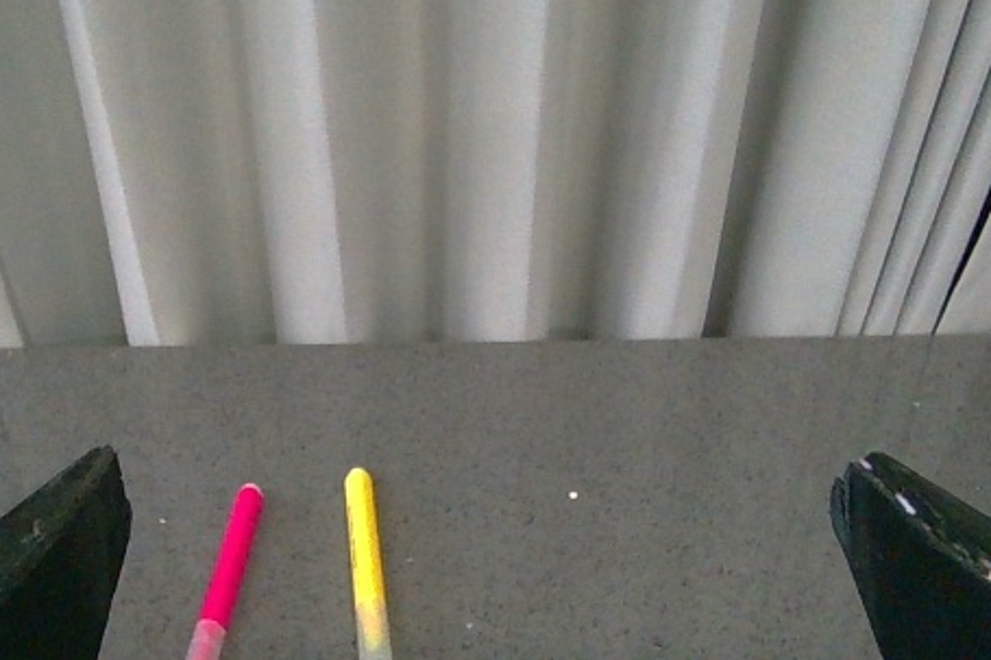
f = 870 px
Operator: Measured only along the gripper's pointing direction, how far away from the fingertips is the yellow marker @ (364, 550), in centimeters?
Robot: 25.4 centimeters.
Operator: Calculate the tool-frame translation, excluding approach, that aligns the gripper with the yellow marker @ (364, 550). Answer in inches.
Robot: Left: 1.0 inches, down: 11.3 inches.
